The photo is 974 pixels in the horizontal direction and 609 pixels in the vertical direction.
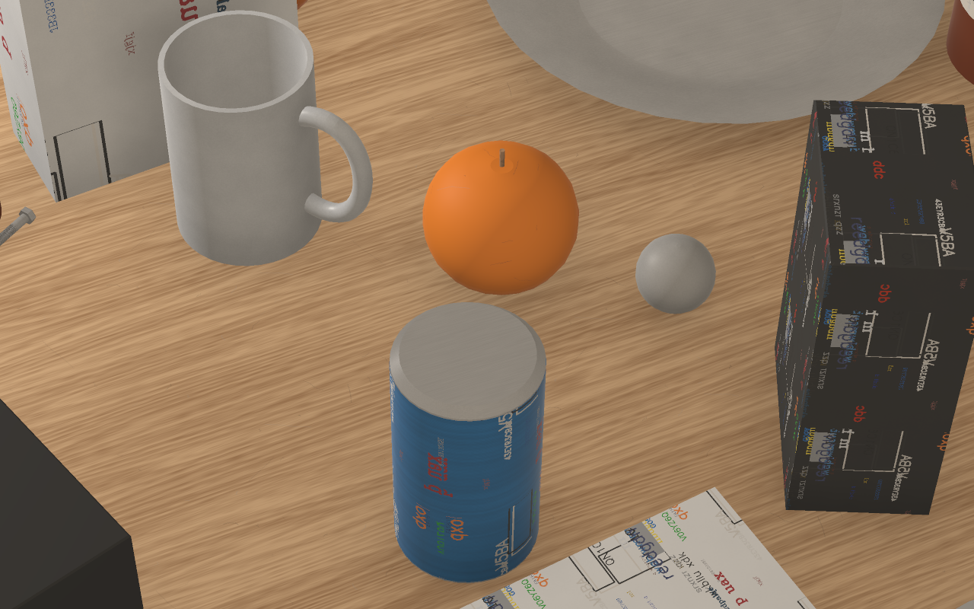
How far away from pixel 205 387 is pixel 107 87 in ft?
0.548

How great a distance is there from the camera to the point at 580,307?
1129 mm

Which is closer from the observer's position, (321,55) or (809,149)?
(809,149)

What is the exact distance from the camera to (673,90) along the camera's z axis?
1.224 m

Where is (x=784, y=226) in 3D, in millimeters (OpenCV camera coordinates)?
(154, -41, 1169)

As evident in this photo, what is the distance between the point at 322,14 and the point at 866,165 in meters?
0.423

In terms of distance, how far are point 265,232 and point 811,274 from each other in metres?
0.296

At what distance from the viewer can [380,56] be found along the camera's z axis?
125.7cm

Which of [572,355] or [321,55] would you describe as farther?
[321,55]

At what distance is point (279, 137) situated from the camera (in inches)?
42.91

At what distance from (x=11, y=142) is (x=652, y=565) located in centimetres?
44.1

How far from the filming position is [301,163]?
111.5 cm

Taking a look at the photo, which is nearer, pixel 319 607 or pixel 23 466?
pixel 23 466

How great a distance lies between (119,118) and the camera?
3.796 ft

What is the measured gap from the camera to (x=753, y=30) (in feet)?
4.166

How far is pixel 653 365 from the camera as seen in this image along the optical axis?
1103mm

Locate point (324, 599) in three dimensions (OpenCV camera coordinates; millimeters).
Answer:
(-73, 132, 1006)

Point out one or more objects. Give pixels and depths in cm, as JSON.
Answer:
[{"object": "ball", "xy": [675, 273], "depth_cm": 109.8}, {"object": "can", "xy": [466, 440], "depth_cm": 93.4}]
